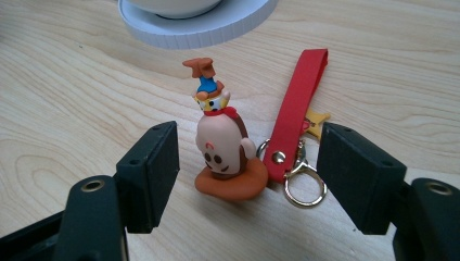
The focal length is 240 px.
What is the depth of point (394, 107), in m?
0.155
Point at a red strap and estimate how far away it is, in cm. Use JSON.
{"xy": [311, 62], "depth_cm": 16.5}
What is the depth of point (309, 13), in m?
0.219
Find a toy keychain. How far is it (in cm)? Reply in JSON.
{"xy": [232, 178], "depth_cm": 12.2}
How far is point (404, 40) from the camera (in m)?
0.186
